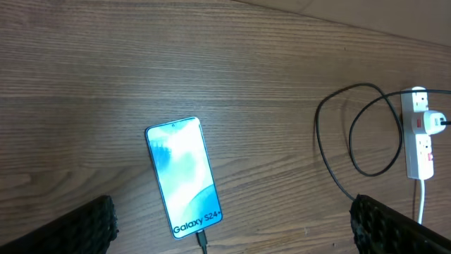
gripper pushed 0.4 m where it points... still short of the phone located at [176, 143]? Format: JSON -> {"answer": false}
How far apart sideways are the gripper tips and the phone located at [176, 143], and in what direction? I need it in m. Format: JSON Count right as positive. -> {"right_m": -0.068}
